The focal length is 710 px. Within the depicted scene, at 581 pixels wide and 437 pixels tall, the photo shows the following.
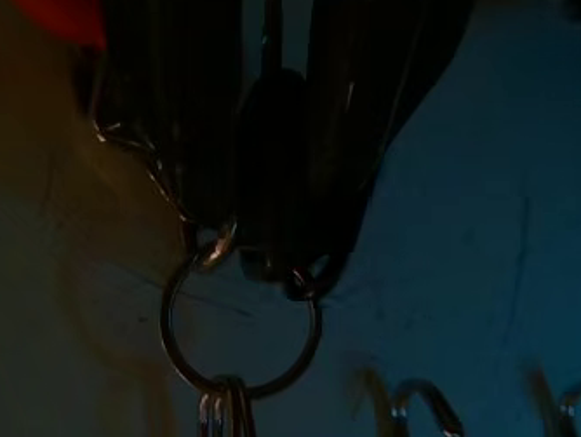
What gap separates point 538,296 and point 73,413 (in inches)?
3.93

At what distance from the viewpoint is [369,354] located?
0.123 m

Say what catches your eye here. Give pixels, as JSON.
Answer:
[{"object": "dark keys", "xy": [254, 140]}, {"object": "ring", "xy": [240, 324]}]

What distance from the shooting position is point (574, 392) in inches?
5.99

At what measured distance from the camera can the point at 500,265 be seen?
0.155m

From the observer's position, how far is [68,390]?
0.375 ft

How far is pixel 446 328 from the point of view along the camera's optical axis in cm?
13.0

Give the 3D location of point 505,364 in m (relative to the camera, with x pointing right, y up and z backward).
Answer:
(0.044, -0.030, -0.150)

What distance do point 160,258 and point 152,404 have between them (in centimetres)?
2.4

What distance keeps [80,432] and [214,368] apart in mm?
24

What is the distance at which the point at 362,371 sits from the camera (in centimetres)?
12.1

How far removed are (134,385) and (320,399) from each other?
0.032 metres

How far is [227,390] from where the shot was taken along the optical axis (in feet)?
0.371

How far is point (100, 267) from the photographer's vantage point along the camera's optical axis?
0.109 metres

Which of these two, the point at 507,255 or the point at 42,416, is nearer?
the point at 42,416

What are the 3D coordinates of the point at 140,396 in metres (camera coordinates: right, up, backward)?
(-0.024, -0.029, -0.111)
